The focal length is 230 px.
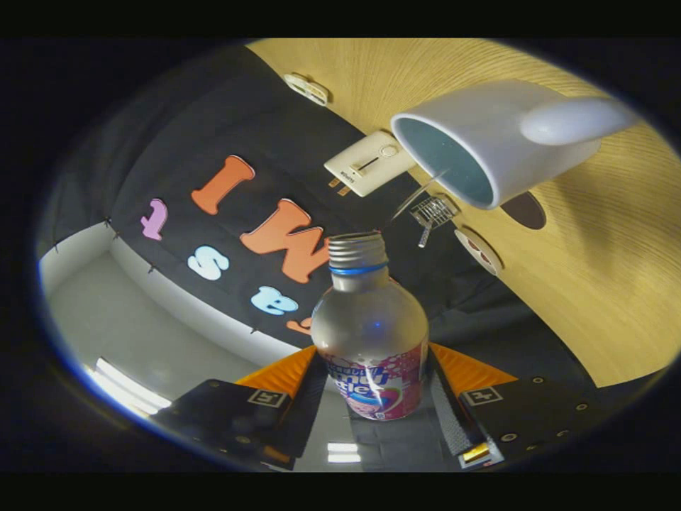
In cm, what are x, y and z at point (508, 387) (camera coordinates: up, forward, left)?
(-6.0, 5.9, -6.4)

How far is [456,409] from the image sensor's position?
0.061m

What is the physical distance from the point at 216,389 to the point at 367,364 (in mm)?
72

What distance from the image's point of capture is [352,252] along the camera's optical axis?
0.104 metres

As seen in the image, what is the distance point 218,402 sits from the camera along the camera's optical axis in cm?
6.4

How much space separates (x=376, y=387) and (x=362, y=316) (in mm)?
48

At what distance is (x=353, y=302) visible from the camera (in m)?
0.106

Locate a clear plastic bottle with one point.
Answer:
(370, 333)

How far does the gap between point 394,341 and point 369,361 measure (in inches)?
0.64

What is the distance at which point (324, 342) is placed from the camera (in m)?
0.107

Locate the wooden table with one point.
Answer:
(618, 284)

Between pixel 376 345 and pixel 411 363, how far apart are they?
0.026 meters

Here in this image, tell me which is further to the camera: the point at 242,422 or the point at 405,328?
the point at 405,328

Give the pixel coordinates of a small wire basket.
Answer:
(434,211)

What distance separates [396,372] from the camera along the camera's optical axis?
0.329 feet

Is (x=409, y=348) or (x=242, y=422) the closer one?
(x=242, y=422)

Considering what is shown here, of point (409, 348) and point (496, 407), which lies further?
point (409, 348)

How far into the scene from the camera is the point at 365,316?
102 millimetres

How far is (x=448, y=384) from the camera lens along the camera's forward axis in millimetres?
82

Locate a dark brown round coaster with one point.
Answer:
(525, 210)

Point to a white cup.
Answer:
(511,135)

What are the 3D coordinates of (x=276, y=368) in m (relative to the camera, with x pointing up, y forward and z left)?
(-0.067, 0.105, 0.035)
